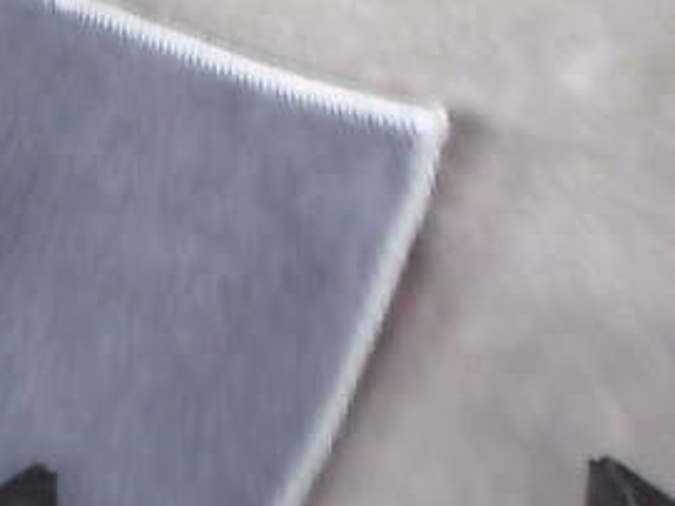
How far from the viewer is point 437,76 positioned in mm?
263

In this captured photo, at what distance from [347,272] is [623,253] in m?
0.059

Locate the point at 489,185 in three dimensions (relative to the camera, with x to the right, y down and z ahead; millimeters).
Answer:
(33, -15, 247)

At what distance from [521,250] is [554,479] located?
49mm

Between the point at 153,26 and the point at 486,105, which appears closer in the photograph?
the point at 486,105

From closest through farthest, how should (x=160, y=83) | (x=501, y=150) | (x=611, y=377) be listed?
(x=611, y=377)
(x=501, y=150)
(x=160, y=83)

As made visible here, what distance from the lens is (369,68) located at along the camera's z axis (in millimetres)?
269

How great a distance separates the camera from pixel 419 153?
256 millimetres

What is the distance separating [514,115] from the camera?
0.252 meters

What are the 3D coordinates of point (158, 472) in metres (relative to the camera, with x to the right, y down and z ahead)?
(-0.039, 0.047, 0.243)

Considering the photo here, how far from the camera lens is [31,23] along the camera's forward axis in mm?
308

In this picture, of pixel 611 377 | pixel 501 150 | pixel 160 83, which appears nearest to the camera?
pixel 611 377

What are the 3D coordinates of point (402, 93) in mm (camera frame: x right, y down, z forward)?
(15, -37, 264)

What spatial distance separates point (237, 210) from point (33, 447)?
71 mm

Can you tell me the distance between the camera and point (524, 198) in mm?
244

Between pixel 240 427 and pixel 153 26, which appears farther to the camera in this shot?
pixel 153 26

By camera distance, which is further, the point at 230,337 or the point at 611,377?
the point at 230,337

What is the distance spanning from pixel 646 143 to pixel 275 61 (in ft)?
0.304

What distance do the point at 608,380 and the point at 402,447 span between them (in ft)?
0.142

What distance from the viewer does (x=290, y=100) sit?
0.892ft

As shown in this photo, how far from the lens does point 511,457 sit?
22.3 centimetres

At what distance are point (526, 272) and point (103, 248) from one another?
10.2cm

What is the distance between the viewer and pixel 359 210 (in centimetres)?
25.4
